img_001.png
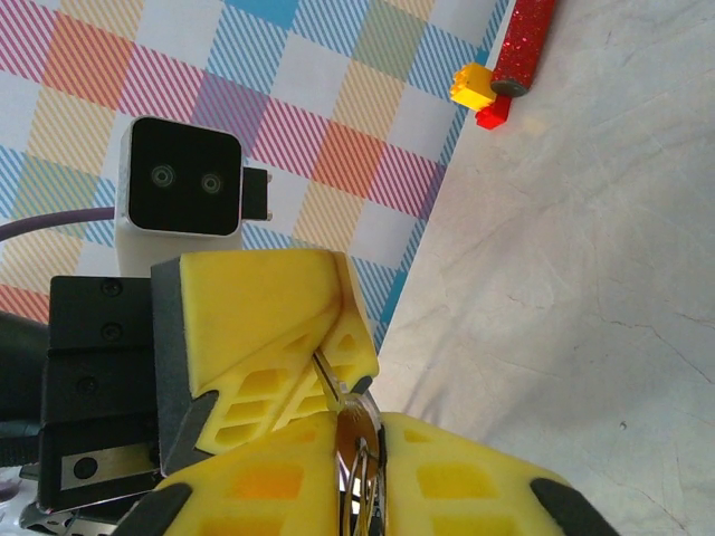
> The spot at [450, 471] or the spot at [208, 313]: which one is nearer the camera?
the spot at [450, 471]
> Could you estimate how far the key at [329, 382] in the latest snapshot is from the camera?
approx. 9.5 centimetres
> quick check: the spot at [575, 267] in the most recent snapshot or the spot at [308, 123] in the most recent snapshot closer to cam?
the spot at [575, 267] in the most recent snapshot
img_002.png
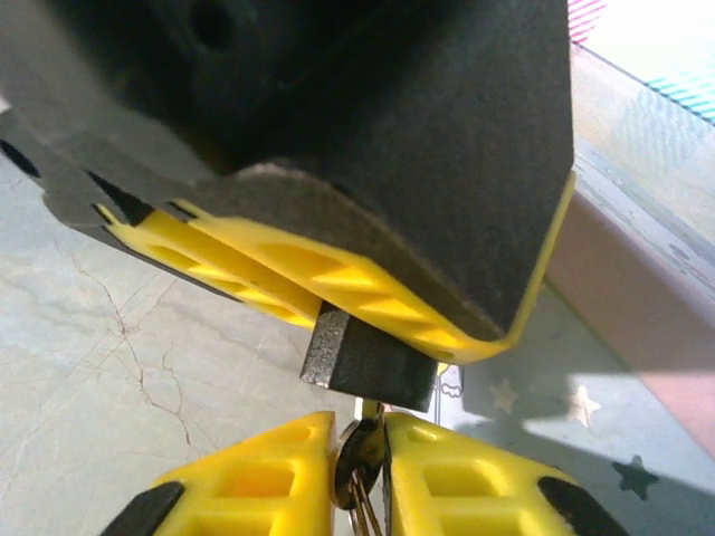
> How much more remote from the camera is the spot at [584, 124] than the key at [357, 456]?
approx. 29.4 centimetres
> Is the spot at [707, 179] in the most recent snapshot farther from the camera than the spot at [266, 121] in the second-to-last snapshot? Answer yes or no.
no
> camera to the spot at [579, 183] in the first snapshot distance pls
approx. 34.6 centimetres
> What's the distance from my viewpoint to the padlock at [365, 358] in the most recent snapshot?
approx. 7.3 centimetres
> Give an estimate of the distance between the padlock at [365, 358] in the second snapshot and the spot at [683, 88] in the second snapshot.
approx. 57.3 centimetres
